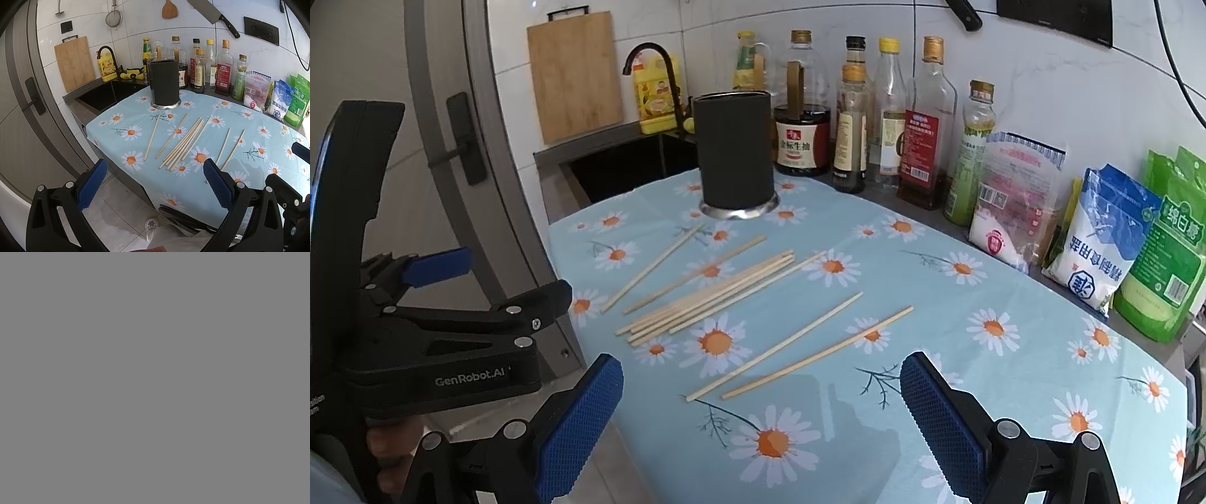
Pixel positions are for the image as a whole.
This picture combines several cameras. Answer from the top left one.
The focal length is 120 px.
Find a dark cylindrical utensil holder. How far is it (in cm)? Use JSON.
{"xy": [164, 83], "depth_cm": 37.0}
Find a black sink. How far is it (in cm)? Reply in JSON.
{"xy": [101, 94], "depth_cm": 81.0}
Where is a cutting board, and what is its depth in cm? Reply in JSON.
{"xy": [74, 63], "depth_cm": 60.4}
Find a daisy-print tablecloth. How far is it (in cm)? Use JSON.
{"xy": [242, 124], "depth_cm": 31.3}
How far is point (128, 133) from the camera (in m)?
0.341
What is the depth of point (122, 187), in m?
1.059
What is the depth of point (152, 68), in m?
0.351
